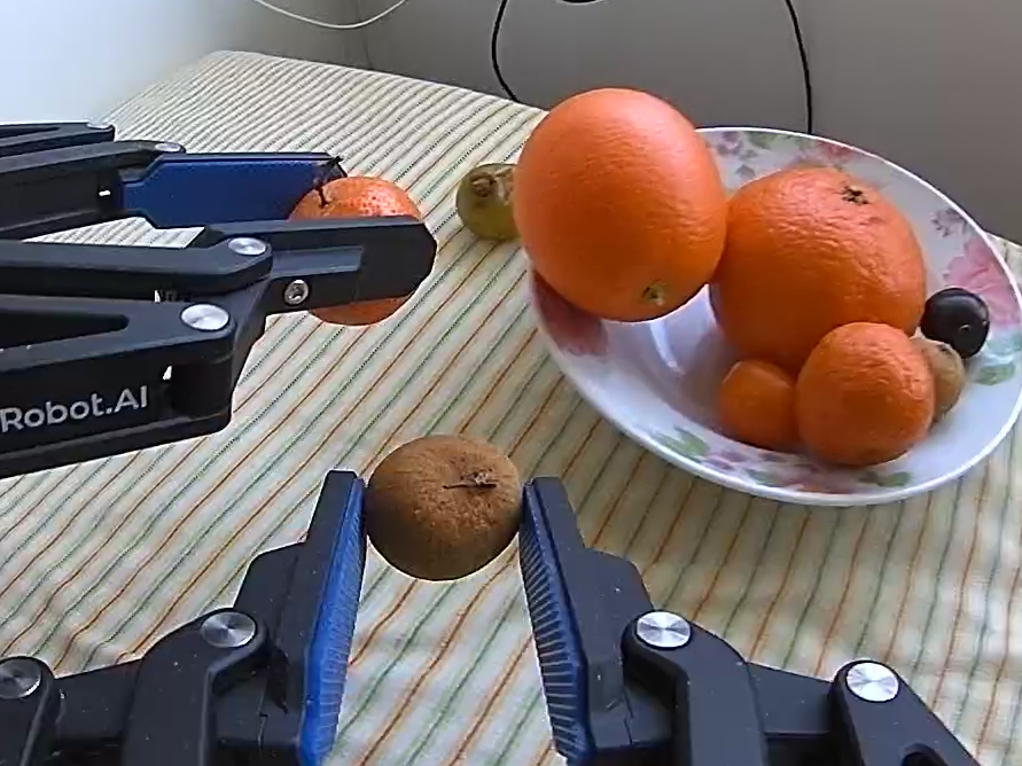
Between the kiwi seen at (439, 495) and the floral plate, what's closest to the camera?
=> the kiwi
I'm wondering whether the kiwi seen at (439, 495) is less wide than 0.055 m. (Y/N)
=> Y
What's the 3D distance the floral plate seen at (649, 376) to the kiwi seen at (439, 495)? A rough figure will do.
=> around 0.12 m
